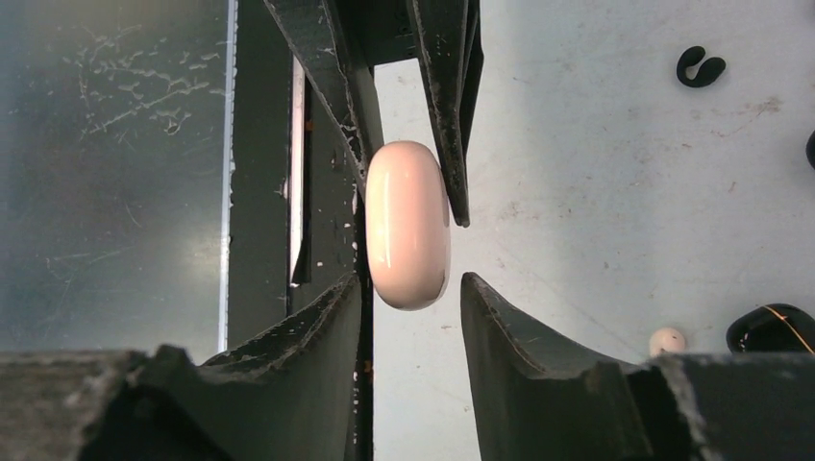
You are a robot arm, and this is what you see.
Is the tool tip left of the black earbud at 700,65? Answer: yes
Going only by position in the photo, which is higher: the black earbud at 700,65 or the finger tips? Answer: In the photo, the black earbud at 700,65 appears higher than the finger tips.
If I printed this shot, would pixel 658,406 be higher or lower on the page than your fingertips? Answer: Pixel 658,406 is lower in the shot.
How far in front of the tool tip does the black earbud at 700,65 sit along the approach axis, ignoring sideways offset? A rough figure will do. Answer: 17 centimeters in the pointing direction.
